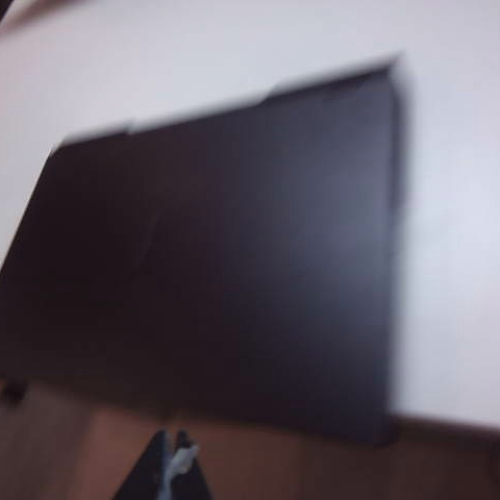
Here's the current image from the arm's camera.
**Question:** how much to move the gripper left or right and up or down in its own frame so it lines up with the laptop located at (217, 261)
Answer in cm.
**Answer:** right 1 and down 10

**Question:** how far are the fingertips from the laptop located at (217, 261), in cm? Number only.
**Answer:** 23

